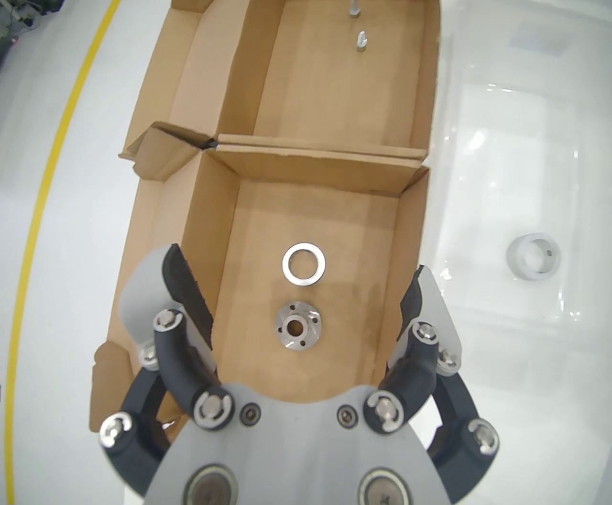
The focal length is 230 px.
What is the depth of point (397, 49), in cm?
28.0
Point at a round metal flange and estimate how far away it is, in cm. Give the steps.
Position in the image: (298, 320)
Edges: (298, 301), (298, 350)
Apparent span = 350 - 301 = 49 px
Actual span ≈ 5.6 cm
Depth = focal length · actual span / apparent span = 230 · 5.6 / 49 = 26.3 cm
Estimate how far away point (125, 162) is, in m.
1.196
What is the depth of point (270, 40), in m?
0.304
